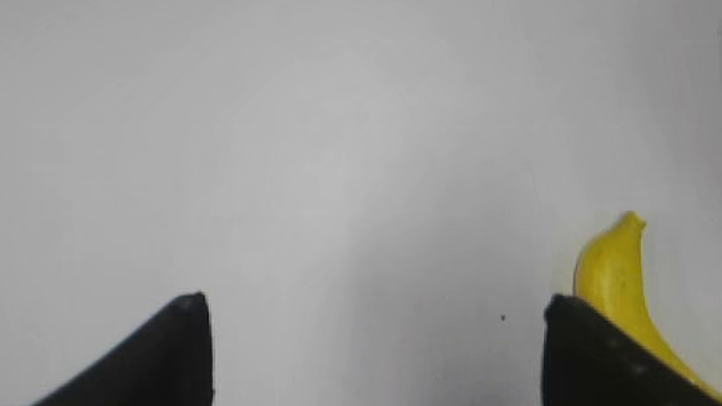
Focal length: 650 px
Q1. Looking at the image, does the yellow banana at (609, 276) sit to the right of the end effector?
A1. Yep

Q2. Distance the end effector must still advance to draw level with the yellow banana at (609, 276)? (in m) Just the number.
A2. 0.224

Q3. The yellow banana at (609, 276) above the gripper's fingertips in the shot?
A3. Yep

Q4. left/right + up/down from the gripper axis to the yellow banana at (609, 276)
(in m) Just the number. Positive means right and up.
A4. [0.134, -0.112]

